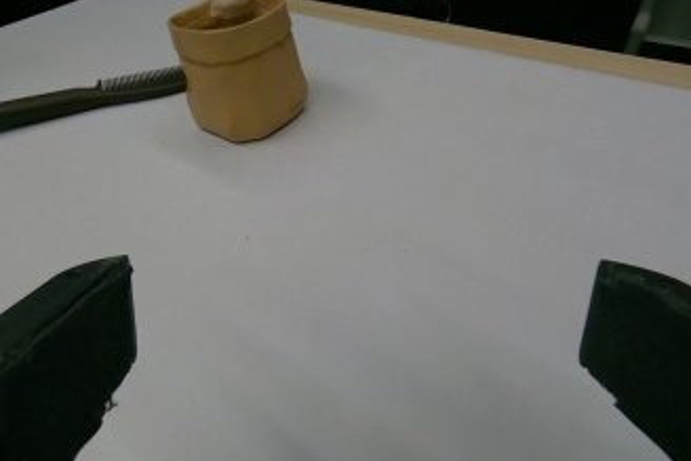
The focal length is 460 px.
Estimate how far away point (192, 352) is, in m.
0.199
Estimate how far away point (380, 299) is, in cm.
20.9
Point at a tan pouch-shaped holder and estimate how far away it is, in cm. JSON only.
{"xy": [247, 87], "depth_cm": 28.8}
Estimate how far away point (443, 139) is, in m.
0.297
